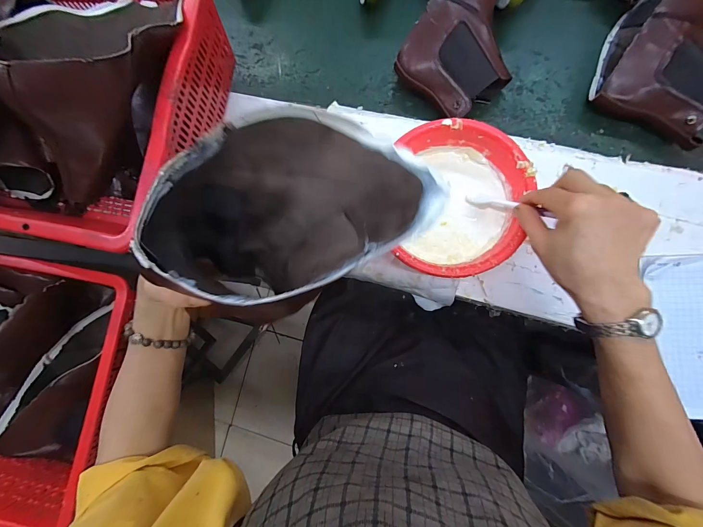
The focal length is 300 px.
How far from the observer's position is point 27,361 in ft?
1.446

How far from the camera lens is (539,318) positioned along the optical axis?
1.327 ft

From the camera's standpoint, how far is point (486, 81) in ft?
1.393

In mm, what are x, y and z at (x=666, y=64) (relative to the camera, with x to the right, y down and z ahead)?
(413, -261, 387)

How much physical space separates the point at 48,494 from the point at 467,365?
26.45 inches

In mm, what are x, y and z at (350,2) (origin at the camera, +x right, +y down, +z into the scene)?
(-2, -461, 522)

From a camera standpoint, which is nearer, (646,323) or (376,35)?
(646,323)

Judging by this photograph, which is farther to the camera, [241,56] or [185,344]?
[241,56]

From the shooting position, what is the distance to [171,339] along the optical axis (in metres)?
0.316

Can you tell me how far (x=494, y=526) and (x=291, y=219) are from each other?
0.266 metres

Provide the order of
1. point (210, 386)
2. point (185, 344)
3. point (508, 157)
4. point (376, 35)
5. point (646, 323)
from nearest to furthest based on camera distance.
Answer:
point (646, 323) < point (185, 344) < point (508, 157) < point (376, 35) < point (210, 386)

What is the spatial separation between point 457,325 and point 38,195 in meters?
0.706

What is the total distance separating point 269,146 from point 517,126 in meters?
0.422

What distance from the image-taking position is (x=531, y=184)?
1.157 feet

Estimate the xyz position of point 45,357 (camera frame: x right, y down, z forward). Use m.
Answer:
(-0.459, 0.142, 0.444)

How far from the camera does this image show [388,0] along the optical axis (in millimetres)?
525

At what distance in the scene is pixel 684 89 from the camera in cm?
39.3

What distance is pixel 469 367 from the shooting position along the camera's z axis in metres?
0.439

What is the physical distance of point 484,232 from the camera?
1.291 feet

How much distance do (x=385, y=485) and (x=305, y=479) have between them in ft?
0.201

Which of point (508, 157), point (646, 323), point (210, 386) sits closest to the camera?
point (646, 323)

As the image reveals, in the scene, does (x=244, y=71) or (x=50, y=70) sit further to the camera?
(x=244, y=71)

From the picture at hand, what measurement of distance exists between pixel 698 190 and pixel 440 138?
0.352m
